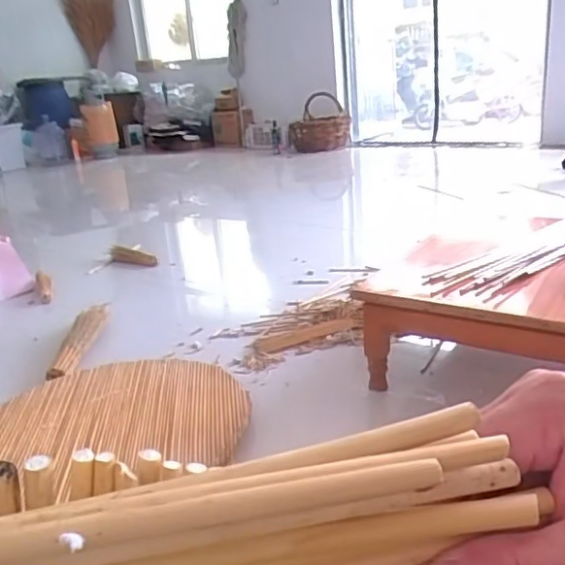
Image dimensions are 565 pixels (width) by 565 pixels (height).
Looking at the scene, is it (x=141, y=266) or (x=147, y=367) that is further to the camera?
(x=141, y=266)

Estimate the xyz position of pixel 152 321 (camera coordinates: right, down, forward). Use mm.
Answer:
(-450, 136, 2037)

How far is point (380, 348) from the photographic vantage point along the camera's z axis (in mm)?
1168

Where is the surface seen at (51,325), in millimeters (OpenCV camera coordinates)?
(-738, 138, 1880)

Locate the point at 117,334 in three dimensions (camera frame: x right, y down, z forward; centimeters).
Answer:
(-55.8, 17.6, 199.2)

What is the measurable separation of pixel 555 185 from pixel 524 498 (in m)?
2.80

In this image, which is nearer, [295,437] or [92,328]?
[295,437]

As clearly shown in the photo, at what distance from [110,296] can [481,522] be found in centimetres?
192.9

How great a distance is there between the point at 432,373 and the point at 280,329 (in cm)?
42.5

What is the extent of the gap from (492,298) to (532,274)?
113 mm

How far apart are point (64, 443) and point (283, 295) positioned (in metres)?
0.79

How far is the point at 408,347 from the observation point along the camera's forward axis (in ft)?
4.62

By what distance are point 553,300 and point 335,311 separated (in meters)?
0.61

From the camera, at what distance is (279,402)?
1.22 meters

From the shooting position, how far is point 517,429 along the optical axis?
193mm

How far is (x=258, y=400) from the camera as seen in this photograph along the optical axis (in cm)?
121.3

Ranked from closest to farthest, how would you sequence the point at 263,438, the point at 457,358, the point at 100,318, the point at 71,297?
the point at 263,438
the point at 457,358
the point at 100,318
the point at 71,297

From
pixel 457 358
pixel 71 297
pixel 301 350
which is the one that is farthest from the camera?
pixel 71 297

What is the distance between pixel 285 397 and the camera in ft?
4.02

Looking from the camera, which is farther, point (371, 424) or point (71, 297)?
point (71, 297)

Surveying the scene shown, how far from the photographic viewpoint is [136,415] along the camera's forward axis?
1.15 metres

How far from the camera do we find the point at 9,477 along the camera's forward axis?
0.16 metres

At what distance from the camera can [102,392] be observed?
1.25m
